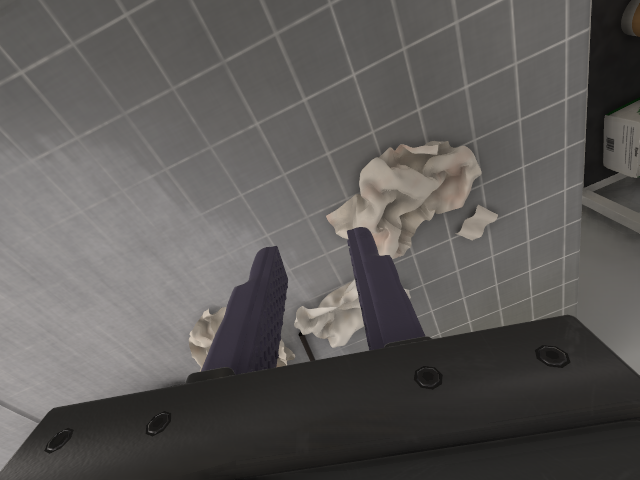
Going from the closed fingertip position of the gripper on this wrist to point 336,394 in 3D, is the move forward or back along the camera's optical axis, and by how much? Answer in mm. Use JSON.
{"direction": "back", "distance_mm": 96}

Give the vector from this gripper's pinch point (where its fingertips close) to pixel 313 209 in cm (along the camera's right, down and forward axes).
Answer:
(-0.4, -3.2, 10.5)

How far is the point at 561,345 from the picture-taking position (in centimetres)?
5.5

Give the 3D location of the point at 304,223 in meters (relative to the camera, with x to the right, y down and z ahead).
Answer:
(-0.013, -0.014, 0.263)

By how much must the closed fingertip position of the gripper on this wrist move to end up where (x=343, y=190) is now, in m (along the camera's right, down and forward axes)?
(0.020, -0.047, 0.101)

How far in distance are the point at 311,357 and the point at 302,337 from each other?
0.03 meters

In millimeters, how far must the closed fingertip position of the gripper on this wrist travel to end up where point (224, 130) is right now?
122

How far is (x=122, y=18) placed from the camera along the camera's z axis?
0.588ft

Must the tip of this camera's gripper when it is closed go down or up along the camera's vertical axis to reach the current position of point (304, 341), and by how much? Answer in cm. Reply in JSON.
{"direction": "down", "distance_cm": 9.7}

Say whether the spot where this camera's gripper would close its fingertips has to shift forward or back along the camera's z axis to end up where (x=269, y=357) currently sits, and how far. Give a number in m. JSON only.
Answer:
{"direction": "back", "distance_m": 0.048}

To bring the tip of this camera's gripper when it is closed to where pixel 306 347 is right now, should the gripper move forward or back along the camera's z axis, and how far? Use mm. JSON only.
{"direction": "forward", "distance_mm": 181}

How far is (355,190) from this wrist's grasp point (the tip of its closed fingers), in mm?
116

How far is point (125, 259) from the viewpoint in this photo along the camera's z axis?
258 mm

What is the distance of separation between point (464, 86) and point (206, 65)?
17.4 cm

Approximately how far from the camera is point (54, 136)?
20.5cm

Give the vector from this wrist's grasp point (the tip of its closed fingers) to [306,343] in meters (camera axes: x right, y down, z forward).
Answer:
(-0.012, 0.100, 0.178)

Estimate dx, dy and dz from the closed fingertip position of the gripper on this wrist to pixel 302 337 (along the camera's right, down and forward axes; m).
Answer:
(-0.016, 0.092, 0.172)

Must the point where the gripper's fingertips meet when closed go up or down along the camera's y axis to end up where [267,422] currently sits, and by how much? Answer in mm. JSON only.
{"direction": "down", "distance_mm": 24}

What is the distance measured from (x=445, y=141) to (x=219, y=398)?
0.23m

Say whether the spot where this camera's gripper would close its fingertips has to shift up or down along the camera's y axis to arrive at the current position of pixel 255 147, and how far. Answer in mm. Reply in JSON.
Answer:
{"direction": "up", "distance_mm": 73}
